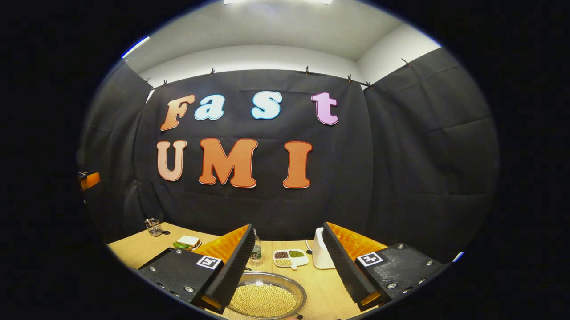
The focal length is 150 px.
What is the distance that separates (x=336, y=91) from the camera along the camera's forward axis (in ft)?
2.994

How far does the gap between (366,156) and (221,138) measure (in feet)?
3.115

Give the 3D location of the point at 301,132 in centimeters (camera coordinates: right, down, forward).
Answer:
(9.6, -21.5, 84.9)

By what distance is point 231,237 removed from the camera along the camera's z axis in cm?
10.2

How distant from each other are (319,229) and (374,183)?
0.548 metres

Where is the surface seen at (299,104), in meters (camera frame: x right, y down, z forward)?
(0.091, -0.439, 0.860)

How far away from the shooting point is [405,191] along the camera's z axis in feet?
1.899

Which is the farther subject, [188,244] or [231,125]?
[231,125]

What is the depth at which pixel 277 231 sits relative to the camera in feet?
2.522

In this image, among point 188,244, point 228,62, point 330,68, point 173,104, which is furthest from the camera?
point 330,68

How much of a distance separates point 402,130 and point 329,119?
1.657 ft

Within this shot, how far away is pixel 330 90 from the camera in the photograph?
0.906 metres

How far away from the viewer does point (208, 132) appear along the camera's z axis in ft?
2.562

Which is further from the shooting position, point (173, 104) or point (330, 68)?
point (330, 68)

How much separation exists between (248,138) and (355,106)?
82.7 cm

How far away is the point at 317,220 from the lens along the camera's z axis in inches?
31.59

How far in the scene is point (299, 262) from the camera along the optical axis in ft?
1.535

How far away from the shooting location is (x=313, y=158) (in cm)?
84.0

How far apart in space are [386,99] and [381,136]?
0.339m

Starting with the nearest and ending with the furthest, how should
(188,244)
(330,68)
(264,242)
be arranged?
(188,244) < (264,242) < (330,68)

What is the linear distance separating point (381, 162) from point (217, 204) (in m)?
1.081

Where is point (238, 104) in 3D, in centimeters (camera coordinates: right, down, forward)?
(-30.7, -43.9, 81.9)

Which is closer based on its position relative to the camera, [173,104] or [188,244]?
[188,244]
